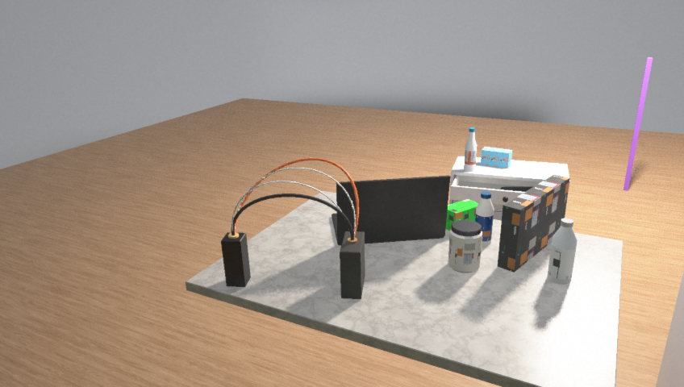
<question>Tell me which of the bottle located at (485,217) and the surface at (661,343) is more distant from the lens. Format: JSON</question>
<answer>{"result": "surface at (661,343)"}</answer>
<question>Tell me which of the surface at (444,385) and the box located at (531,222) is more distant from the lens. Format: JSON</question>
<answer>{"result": "surface at (444,385)"}</answer>
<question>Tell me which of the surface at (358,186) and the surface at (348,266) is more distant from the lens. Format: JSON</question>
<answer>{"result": "surface at (358,186)"}</answer>
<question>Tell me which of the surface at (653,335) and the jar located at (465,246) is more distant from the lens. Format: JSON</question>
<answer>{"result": "surface at (653,335)"}</answer>
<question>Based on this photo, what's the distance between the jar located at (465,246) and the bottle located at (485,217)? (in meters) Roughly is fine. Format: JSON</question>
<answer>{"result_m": 0.2}</answer>
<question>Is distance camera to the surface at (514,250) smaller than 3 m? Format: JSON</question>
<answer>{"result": true}</answer>
